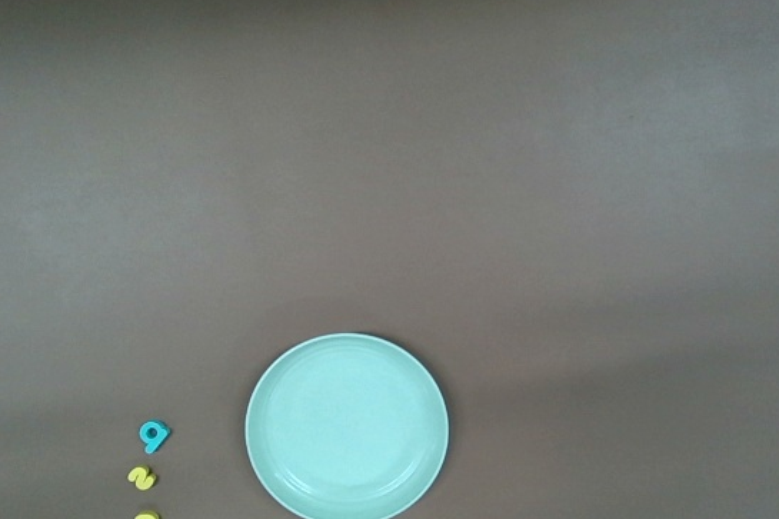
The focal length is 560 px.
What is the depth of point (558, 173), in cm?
52.5
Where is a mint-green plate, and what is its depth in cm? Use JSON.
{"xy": [348, 413], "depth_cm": 55.9}
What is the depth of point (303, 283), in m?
0.54
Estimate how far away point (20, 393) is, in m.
0.55
